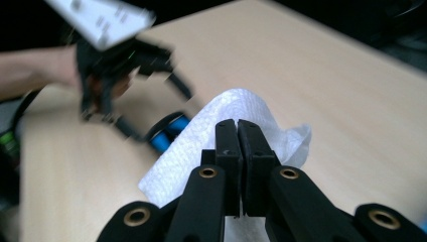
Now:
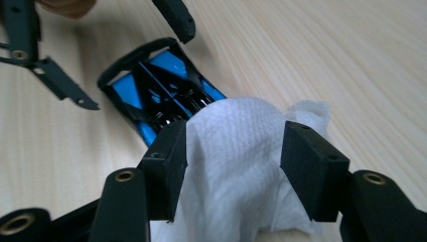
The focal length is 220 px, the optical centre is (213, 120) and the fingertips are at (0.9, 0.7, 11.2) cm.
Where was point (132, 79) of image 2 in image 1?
[164, 134]
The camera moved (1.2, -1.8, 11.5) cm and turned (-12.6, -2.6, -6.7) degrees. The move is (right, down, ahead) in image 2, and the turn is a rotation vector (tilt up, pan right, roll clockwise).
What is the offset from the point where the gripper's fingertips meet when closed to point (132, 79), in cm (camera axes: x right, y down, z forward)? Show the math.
Same point in image 1: (164, 134)
Lens distortion: small
Corrected for the turn = (164, 134) rotated by (12.6, 2.6, 6.7) degrees = (175, 80)
Parallax in x = 175 - 132 = 43 px
Pixels from centre = 175 - 213 = -38 px
Depth = (focal length · move right - pixels from centre · move ahead) / parallax = (220 · 1.2 - (-38) · 11.5) / 43 = (264 - (-437)) / 43 = 701 / 43 = 16.3 cm
Right of the camera = (x - centre x) · depth / focal length = (132 - 213) · 16.3 / 220 = -6.0 cm
Down from the camera = (y - centre y) · depth / focal length = (79 - 120) · 16.3 / 220 = -3.0 cm
From the fingertips = (right, down, depth) - fingertips = (-6.0, -3.0, 16.3) - (0.9, 0.7, 11.2) = (-6.9, -3.7, 5.1) cm
Between the fingers? no
